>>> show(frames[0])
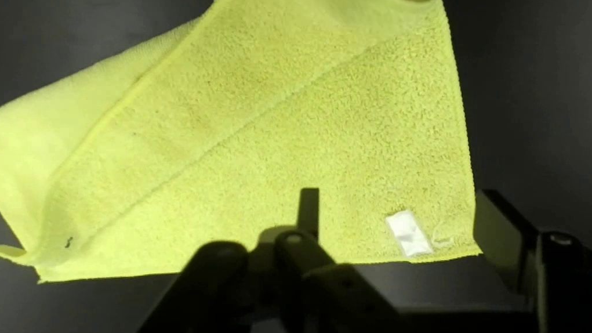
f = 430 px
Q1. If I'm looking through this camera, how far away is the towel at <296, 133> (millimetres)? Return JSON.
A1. {"result_mm": 260}

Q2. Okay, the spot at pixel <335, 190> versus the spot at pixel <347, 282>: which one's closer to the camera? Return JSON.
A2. {"result": "spot at pixel <347, 282>"}

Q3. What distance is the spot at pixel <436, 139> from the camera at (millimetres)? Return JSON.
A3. {"result_mm": 245}

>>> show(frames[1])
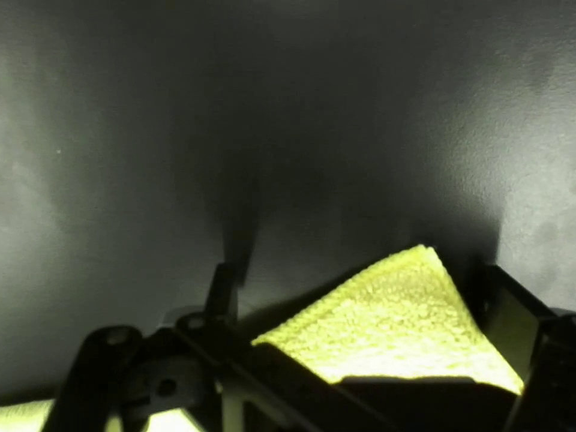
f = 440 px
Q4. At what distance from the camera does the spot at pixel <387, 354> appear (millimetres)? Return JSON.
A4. {"result_mm": 165}

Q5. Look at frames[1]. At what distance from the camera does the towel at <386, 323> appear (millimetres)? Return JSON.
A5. {"result_mm": 164}

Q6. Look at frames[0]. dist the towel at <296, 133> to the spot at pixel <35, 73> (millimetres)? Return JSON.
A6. {"result_mm": 187}

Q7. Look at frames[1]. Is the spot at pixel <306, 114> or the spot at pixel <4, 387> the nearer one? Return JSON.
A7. {"result": "spot at pixel <306, 114>"}

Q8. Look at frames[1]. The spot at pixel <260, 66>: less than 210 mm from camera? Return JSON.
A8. {"result": true}

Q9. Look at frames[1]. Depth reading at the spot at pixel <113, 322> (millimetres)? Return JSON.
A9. {"result_mm": 178}

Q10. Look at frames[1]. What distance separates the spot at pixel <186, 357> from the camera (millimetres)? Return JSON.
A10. {"result_mm": 107}

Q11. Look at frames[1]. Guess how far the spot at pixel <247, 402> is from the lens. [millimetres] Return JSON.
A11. {"result_mm": 91}

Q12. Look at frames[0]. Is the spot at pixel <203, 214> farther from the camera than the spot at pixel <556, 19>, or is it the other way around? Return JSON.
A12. {"result": "spot at pixel <203, 214>"}

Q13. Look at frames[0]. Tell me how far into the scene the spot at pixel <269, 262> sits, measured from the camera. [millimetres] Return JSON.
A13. {"result_mm": 120}

